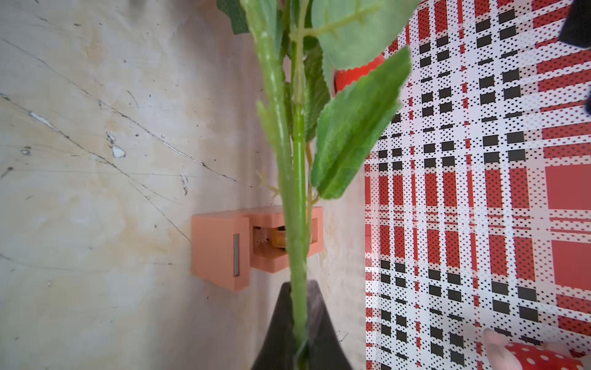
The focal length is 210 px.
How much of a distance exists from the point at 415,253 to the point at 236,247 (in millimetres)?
460

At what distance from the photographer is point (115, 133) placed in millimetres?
134

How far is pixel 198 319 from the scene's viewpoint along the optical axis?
6.76 inches

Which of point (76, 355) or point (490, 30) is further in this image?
point (490, 30)

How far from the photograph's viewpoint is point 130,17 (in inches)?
5.61

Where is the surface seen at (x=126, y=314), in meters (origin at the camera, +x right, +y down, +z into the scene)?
(-0.112, 0.081, 0.135)

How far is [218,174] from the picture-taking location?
19.2cm

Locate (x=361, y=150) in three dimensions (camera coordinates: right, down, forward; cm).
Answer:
(2.3, -1.1, 7.3)

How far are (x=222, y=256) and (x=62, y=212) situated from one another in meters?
0.09

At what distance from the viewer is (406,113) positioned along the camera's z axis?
1.648 ft

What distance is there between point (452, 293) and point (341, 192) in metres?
0.49

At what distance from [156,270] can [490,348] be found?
44.9cm

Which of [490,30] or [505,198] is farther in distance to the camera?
[490,30]

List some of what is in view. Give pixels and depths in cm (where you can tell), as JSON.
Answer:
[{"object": "stems", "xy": [294, 192]}, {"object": "orange-tan dispenser", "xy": [220, 250], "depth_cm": 14.8}]

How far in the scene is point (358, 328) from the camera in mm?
432

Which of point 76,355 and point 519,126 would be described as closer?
point 76,355

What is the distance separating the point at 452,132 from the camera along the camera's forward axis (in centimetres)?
44.0

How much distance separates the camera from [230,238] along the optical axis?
0.466ft
